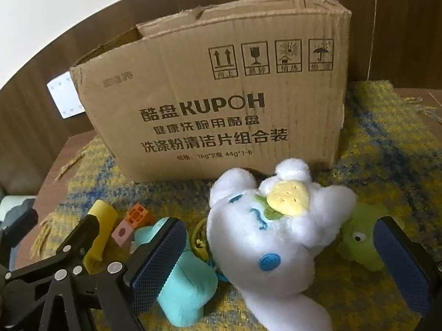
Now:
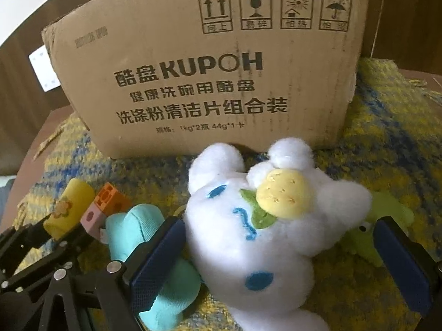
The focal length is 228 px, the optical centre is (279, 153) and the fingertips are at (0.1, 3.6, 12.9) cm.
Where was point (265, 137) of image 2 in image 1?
[270, 162]
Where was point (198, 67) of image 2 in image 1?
[211, 106]
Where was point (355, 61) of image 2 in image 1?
[341, 94]
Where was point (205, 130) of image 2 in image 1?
[219, 158]
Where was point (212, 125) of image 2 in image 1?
[225, 153]
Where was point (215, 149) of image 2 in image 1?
[231, 172]
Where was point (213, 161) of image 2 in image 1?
[230, 181]
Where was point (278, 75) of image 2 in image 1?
[278, 110]
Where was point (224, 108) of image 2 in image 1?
[235, 139]
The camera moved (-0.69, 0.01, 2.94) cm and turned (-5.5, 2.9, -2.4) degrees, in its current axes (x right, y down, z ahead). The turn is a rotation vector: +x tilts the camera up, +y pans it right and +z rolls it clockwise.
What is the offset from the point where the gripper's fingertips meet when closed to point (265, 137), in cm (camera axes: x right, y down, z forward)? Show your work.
In image 1: (270, 162)
Lens distortion: small
Without the rotation = (270, 162) rotated by (5.5, -2.9, 2.4) degrees = (258, 139)
Disparity in x = 258 − 265 = -7 px, too small to triangulate
Depth by eye ≈ 17.6 cm
Right of the camera = (x − centre x) × depth / focal length = (265 − 279) × 17.6 / 228 = -1.1 cm
Down from the camera = (y − centre y) × depth / focal length = (137 − 153) × 17.6 / 228 = -1.2 cm
From the fingertips = (right, down, depth) − fingertips = (-1.1, -1.2, 17.6) − (0.1, 3.6, 12.9) = (-1.2, -4.8, 4.7) cm
Between the fingers? no
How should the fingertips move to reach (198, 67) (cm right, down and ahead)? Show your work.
In image 1: (211, 106)
Lens distortion: too large to triangulate
Depth by eye ≈ 12.4 cm
Right of the camera ≈ -4.9 cm
Down from the camera ≈ -5.2 cm
From the fingertips = (right, down, depth) − fingertips = (-4.9, -5.2, 12.4) − (0.1, 3.6, 12.9) = (-5.0, -8.8, -0.5) cm
Between the fingers? no
